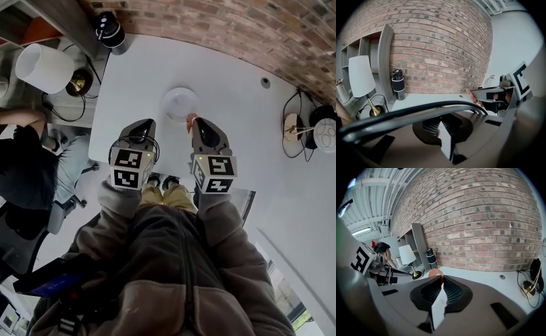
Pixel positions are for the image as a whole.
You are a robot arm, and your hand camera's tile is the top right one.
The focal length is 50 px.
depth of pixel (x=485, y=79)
Estimated at 76.9 centimetres.
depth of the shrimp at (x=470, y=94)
Estimated at 13.2 centimetres.
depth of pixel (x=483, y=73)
Estimated at 71.1 centimetres.
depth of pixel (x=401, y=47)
Estimated at 28.5 centimetres.
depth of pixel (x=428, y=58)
Estimated at 39.5 centimetres.
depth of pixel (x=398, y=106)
Estimated at 29.1 centimetres.
